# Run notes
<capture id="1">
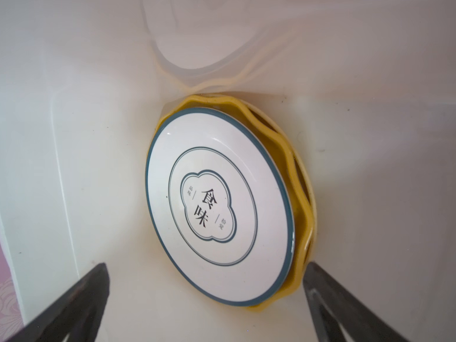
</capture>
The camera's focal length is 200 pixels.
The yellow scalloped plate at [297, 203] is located 8.0 centimeters from the end effector's fingertips.
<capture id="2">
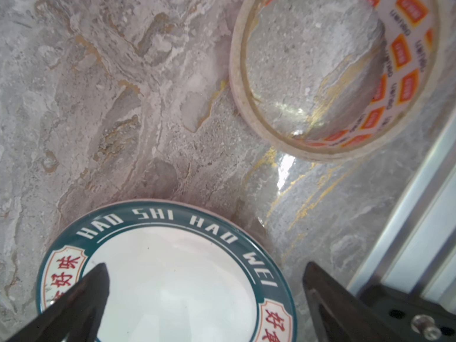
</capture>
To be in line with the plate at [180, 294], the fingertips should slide 1.6 centimeters to the left.
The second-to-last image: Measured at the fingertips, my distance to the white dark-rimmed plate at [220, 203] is 9.8 centimeters.
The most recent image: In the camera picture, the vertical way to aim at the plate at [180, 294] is down.
